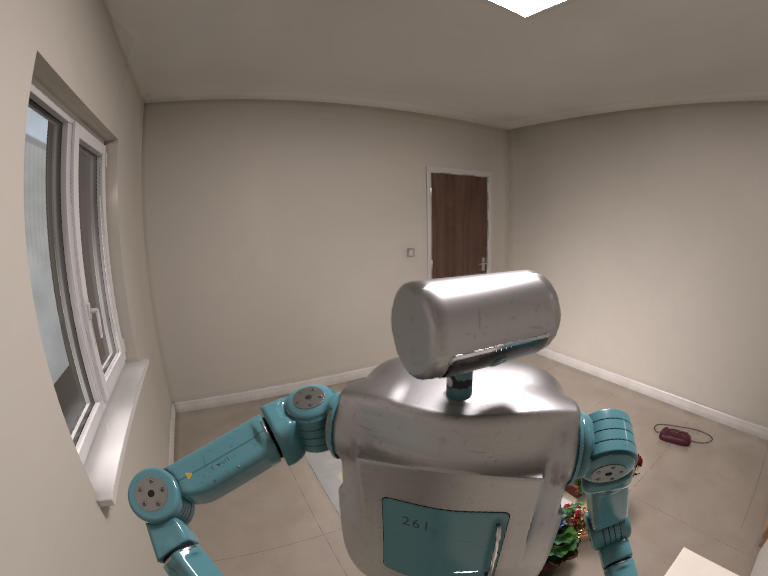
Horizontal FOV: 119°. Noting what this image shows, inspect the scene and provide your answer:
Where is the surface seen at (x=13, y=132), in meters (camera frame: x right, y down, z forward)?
(-0.860, -0.361, 0.488)

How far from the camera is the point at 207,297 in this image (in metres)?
2.77

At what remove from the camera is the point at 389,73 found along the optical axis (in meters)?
2.31

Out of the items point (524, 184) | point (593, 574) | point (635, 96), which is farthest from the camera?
point (524, 184)

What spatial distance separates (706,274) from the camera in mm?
2178

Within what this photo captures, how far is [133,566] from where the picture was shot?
78.9cm

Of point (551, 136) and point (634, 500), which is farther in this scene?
point (551, 136)

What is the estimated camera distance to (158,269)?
2.54m

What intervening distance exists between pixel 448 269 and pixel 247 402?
240.1cm

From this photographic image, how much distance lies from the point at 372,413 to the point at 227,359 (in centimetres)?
277.5

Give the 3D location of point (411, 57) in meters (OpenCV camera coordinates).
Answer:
(0.174, -1.460, 2.022)

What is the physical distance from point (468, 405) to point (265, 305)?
9.073 feet

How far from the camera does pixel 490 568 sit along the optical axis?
0.45 metres

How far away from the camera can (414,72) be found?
7.504 ft

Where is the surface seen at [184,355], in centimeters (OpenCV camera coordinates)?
(-166.4, 56.3, 273.6)

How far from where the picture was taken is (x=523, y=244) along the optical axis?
4.02 meters

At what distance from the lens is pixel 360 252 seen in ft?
10.98

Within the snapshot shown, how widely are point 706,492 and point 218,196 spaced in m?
4.08

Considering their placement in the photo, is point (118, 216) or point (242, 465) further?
point (118, 216)

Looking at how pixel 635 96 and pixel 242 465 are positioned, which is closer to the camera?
pixel 242 465

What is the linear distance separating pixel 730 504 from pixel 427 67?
3.47 metres

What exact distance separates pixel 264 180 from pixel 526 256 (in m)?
2.91

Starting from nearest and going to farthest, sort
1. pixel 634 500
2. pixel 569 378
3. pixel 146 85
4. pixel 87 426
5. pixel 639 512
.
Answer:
pixel 87 426, pixel 639 512, pixel 634 500, pixel 146 85, pixel 569 378
